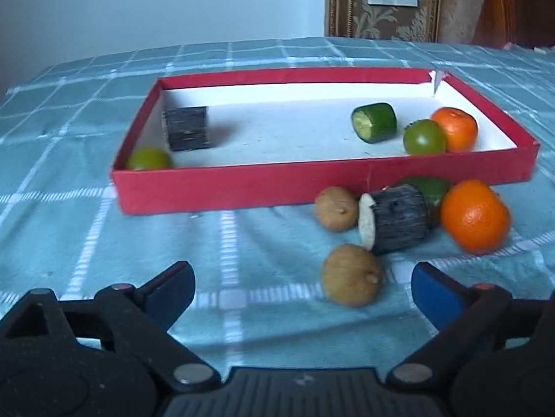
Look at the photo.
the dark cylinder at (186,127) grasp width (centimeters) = 3
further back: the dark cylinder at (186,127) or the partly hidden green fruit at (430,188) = dark cylinder
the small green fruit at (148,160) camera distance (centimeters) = 22
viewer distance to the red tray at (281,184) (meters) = 0.23
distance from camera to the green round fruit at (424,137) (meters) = 0.28
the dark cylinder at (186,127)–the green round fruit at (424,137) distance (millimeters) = 183
